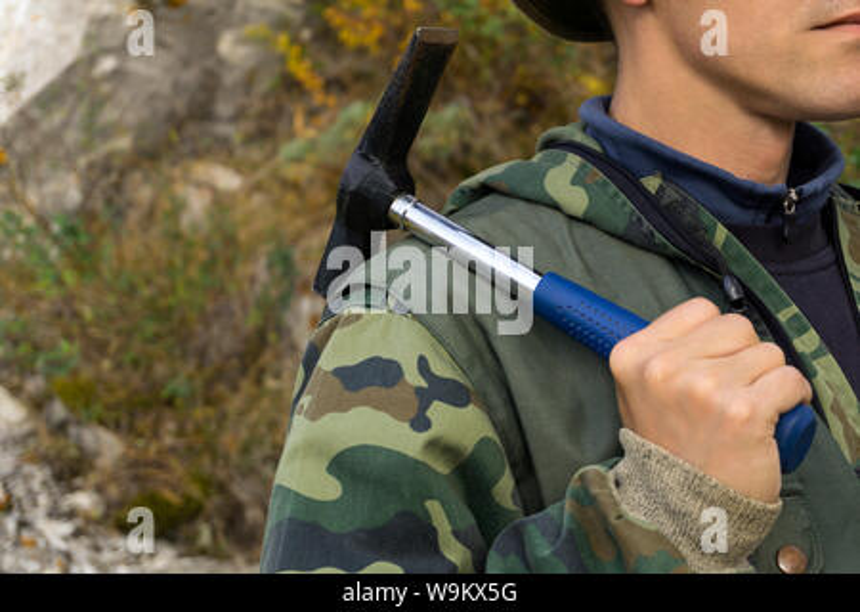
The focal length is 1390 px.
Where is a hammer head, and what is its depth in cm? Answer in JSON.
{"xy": [387, 150], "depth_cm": 79.1}
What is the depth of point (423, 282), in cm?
71.8
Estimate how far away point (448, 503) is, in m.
0.661
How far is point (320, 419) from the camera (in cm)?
67.5
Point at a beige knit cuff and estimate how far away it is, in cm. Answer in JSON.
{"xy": [690, 507], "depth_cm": 63.4}
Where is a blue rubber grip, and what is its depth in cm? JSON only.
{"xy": [625, 324], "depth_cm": 68.9}
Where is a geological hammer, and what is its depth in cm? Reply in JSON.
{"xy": [398, 207], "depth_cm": 77.3}
